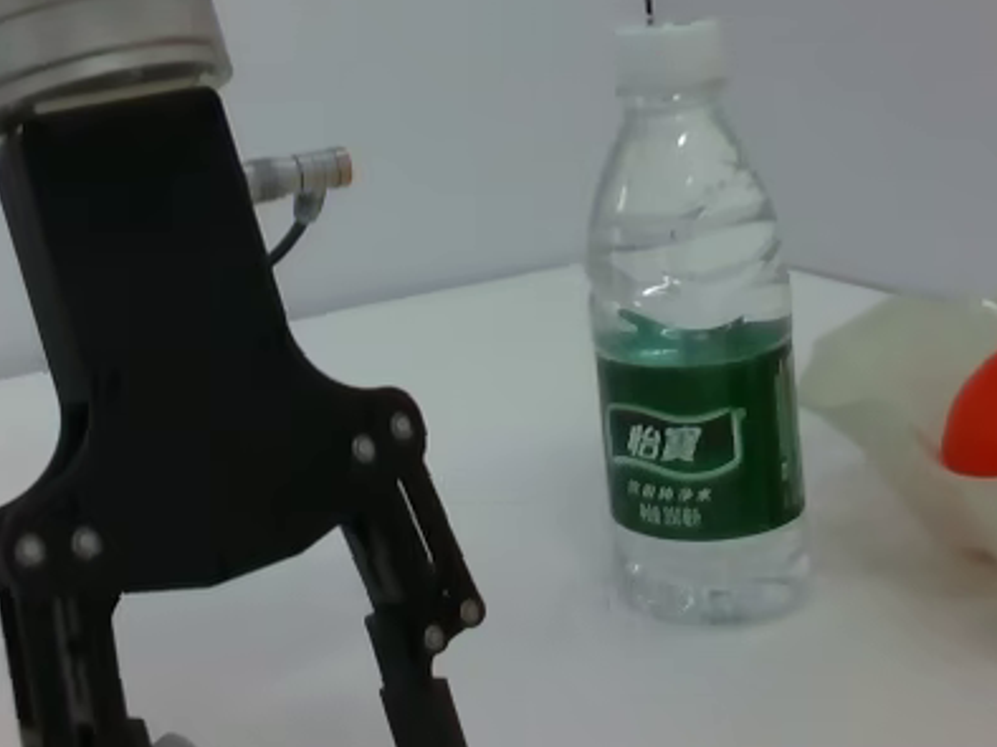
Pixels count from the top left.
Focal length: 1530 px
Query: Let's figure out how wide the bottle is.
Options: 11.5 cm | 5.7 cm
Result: 5.7 cm
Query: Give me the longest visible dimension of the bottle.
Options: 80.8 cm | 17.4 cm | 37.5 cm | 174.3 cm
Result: 17.4 cm
